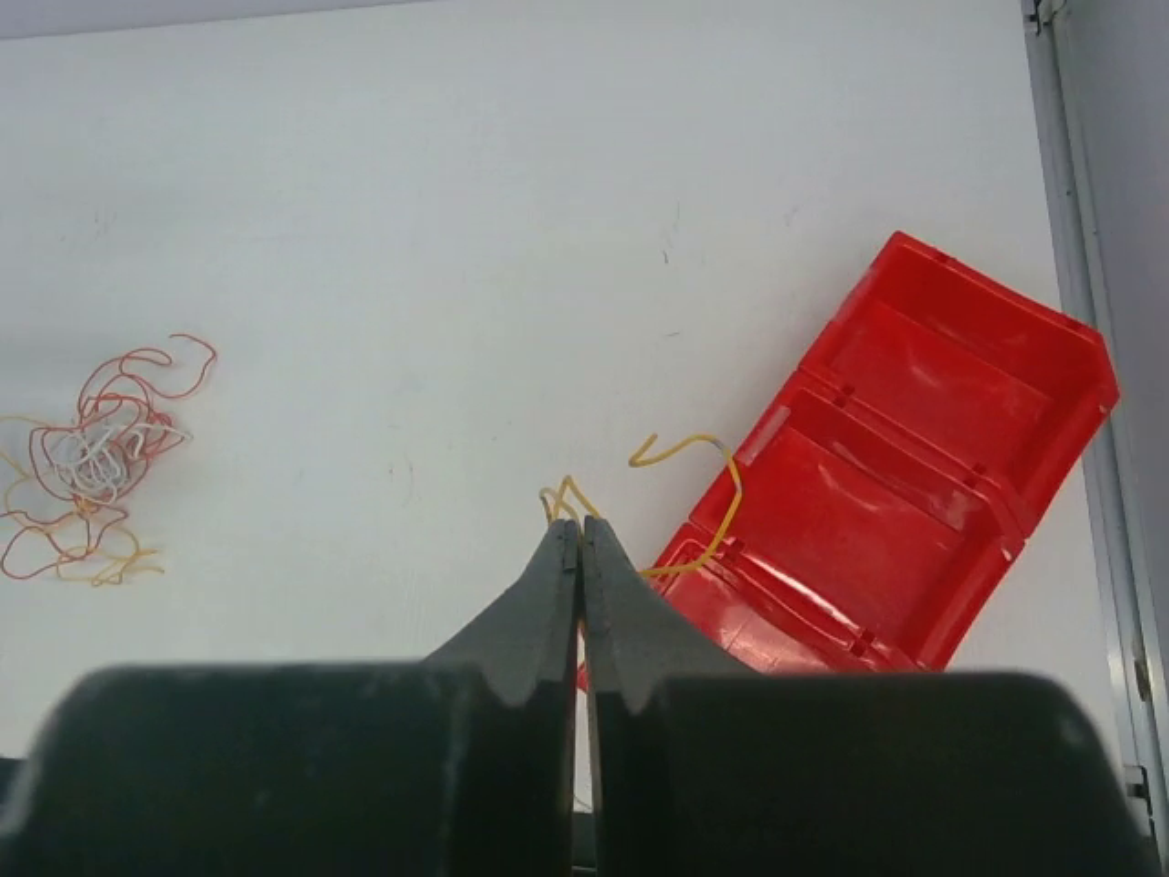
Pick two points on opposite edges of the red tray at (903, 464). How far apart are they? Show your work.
True size: about 17.9 cm
Opposite edges: (773, 402), (1014, 557)
Apparent size = sqrt((1014 - 773)^2 + (557 - 402)^2) = 287 px
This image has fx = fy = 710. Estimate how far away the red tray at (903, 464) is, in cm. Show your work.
Distance = focal length * true size / apparent size = 710 * 17.9 / 287 = 44.3 cm
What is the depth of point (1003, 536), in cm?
43.7
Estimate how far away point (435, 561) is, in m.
0.536
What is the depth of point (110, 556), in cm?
57.5
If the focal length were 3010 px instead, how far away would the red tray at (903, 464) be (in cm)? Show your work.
Distance = focal length * true size / apparent size = 3010 * 17.9 / 287 = 187.7 cm
